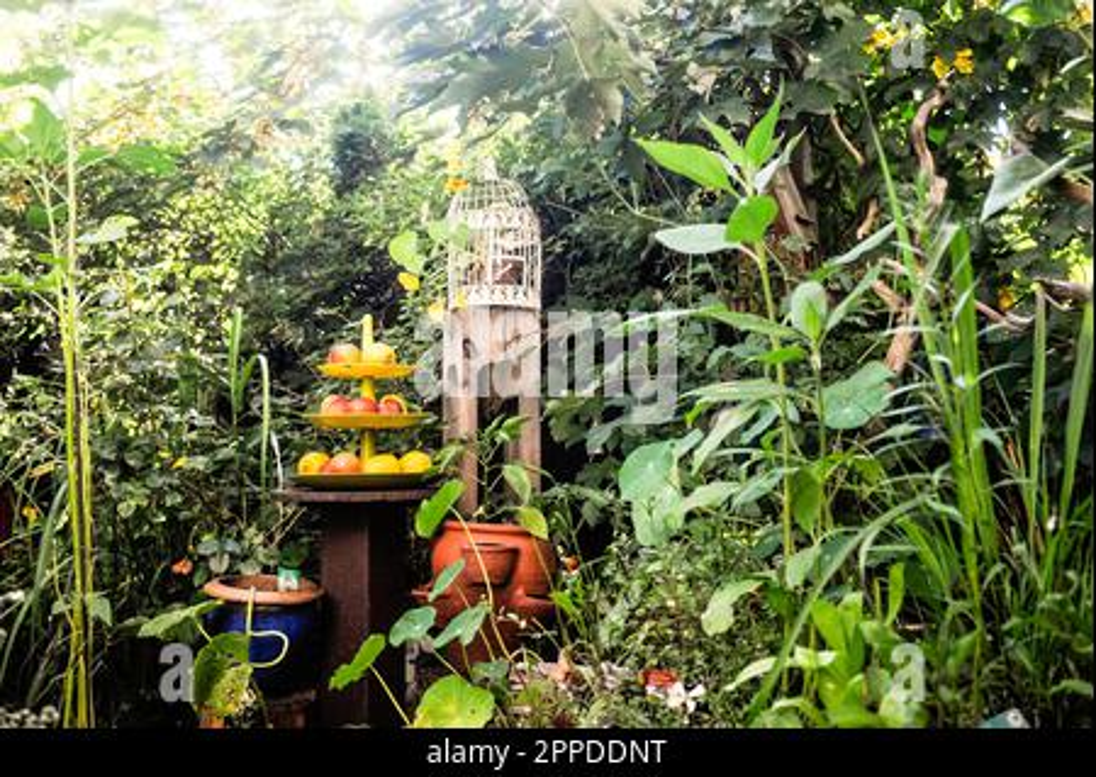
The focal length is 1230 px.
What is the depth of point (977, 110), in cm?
245.4
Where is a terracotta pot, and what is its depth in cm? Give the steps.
Pixel: (505, 583)
Edge pixels: (490, 524), (498, 656)
Apparent span = sqrt((498 - 490)^2 + (656 - 524)^2) = 132 px
Real span ≈ 30.0 cm
Distance from the camera = focal length * real span / apparent span = 1230 * 30.0 / 132 = 279.5 cm
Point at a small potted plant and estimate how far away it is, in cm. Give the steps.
Pixel: (493, 549)
Edge pixels: (485, 429), (498, 653)
Apparent span = sqrt((498 - 485)^2 + (653 - 429)^2) = 224 px
Real span ≈ 51.2 cm
Distance from the camera = focal length * real span / apparent span = 1230 * 51.2 / 224 = 281.1 cm
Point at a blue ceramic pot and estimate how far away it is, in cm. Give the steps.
Pixel: (271, 629)
Edge pixels: (232, 578), (315, 683)
Apparent span = sqrt((315 - 232)^2 + (683 - 578)^2) = 134 px
Real span ≈ 28.9 cm
Distance from the camera = focal length * real span / apparent span = 1230 * 28.9 / 134 = 265.3 cm
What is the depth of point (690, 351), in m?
2.881
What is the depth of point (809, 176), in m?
2.776
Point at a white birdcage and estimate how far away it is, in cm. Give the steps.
Pixel: (493, 247)
Edge pixels: (488, 166), (498, 305)
Apparent span = sqrt((498 - 488)^2 + (305 - 166)^2) = 139 px
Real span ≈ 36.5 cm
Distance from the camera = focal length * real span / apparent span = 1230 * 36.5 / 139 = 323.0 cm
